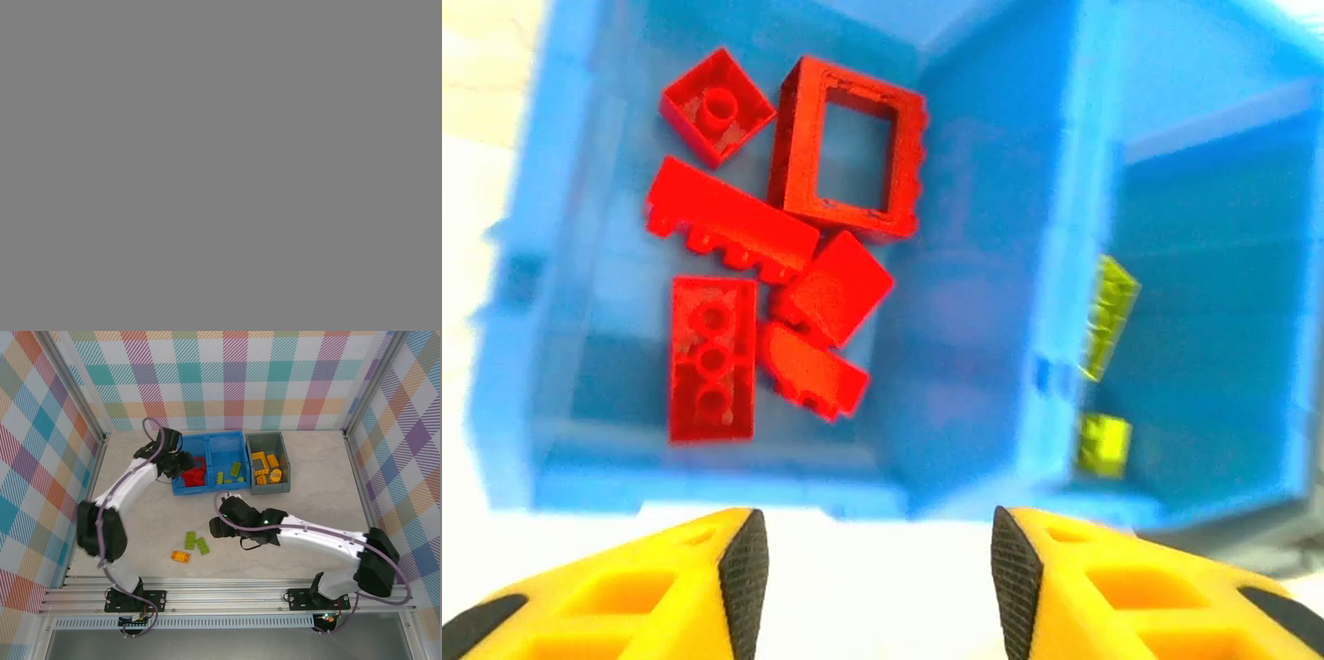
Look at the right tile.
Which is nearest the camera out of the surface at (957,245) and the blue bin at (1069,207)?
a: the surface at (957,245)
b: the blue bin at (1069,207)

b

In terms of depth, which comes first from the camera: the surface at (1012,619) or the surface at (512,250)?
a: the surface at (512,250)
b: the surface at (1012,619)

b

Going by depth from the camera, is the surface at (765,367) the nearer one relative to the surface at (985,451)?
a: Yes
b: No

b

